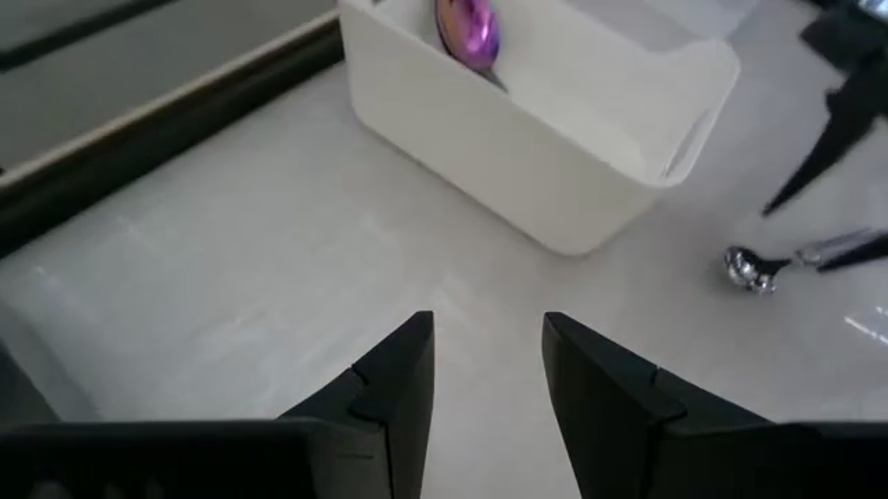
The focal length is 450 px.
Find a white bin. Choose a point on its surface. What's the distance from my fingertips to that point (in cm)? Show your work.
Where the fingertips would meet: pixel (489, 332), depth ≈ 11.0 cm
White bin: pixel (565, 150), depth ≈ 19.6 cm
Ahead = object depth − fingertip depth = 19.6 − 11.0 = 8.6 cm
Right of the fingertips ≈ 4.1 cm
Down from the fingertips ≈ -6.4 cm
Distance = √(ahead² + right² + down²) = √(8.6² + 4.1² + (-6.4)²) = 11.5 cm
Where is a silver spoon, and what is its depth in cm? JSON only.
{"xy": [754, 269], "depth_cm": 27.1}
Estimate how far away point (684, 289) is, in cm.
27.0
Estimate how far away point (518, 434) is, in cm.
22.9
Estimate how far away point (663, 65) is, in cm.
26.9
